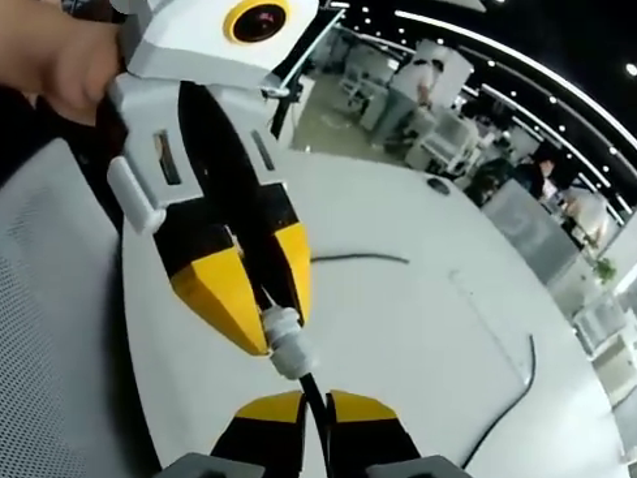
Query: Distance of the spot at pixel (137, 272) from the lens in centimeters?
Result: Roughly 27.8 cm
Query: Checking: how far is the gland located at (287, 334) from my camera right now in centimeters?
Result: Roughly 10.9 cm
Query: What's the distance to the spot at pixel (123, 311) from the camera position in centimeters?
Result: Roughly 24.7 cm
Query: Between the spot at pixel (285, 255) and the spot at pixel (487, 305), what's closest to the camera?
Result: The spot at pixel (285, 255)
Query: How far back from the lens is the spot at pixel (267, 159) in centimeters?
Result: Roughly 13.7 cm
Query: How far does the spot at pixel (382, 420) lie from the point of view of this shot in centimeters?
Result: Roughly 7.2 cm
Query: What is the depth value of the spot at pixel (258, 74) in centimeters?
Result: Roughly 12.5 cm
